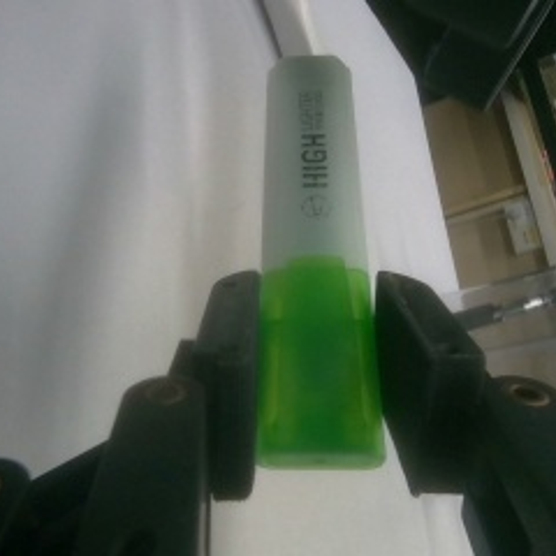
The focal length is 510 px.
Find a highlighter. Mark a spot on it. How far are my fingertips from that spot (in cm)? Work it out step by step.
Where the fingertips would meet: pixel (312, 307), depth ≈ 11.2 cm
Highlighter: pixel (318, 422), depth ≈ 7.8 cm
Forward = object depth - fingertip depth = 7.8 - 11.2 = -3.4 cm
Right of the fingertips ≈ -0.2 cm
Down from the fingertips ≈ 1.6 cm
Distance = sqrt(forward^2 + right^2 + down^2) = sqrt((-3.4)^2 + (-0.2)^2 + 1.6^2) = 3.8 cm
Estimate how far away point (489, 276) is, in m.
1.59
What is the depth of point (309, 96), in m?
0.12
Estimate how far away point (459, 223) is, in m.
1.69
